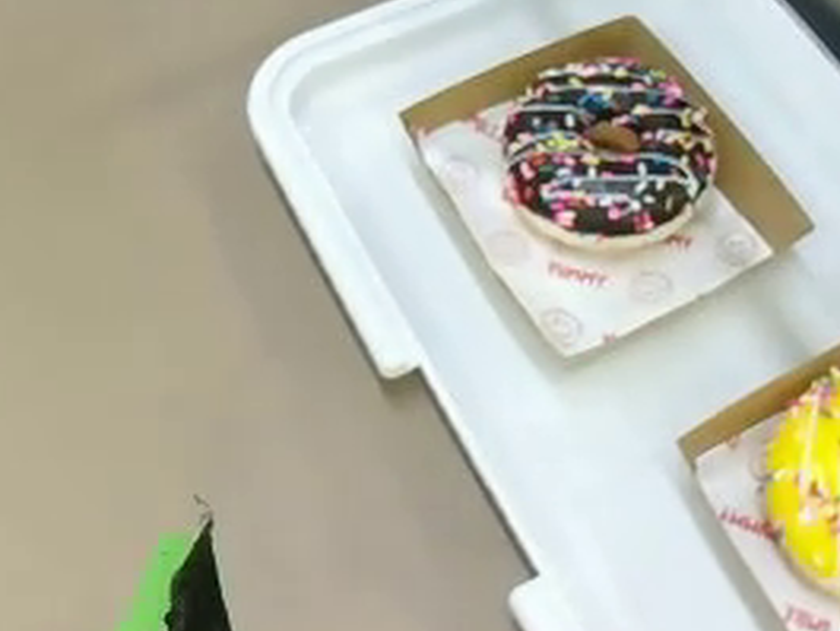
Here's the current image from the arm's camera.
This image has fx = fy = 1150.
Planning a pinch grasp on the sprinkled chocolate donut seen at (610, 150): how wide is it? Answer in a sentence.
I'd say 0.090 metres.
